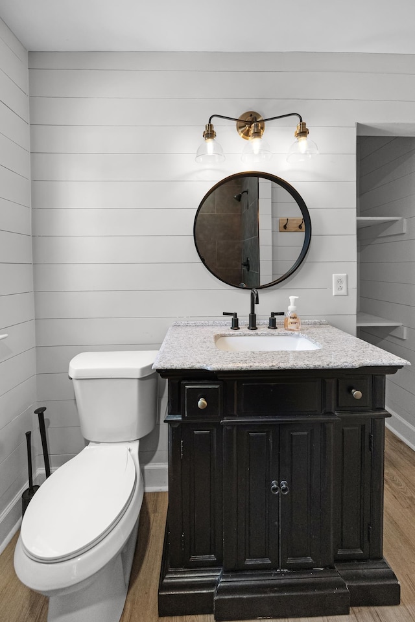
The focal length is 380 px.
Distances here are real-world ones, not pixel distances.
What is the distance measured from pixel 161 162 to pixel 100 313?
0.87m

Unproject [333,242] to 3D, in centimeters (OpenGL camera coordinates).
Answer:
(69, 38, -206)

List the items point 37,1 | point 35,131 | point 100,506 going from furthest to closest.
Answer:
point 35,131 > point 37,1 > point 100,506

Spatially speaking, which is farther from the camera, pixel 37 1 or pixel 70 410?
pixel 70 410

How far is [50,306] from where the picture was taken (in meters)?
2.03

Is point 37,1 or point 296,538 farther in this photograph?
point 37,1

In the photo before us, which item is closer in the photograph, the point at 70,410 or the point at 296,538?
the point at 296,538

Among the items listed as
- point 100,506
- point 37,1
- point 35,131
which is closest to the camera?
point 100,506

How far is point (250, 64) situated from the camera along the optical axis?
78.0 inches

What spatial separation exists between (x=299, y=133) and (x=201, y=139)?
0.51 meters

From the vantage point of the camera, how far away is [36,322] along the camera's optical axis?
2.03 metres

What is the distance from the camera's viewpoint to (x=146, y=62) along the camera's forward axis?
77.2 inches

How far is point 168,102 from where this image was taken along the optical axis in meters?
1.97

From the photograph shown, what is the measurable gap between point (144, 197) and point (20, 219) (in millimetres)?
632

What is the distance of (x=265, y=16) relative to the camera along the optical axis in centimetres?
173

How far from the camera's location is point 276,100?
1997mm

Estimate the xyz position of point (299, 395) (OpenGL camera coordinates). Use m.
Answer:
(0.33, -0.30, -1.34)

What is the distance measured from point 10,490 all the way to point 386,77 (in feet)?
9.35

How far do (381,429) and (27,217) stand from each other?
1.91 meters

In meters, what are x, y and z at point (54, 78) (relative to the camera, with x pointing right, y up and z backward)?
(-0.79, 1.21, -1.95)

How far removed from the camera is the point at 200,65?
197cm

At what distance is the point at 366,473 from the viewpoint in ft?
4.55

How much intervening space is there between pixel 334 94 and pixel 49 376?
2167 mm
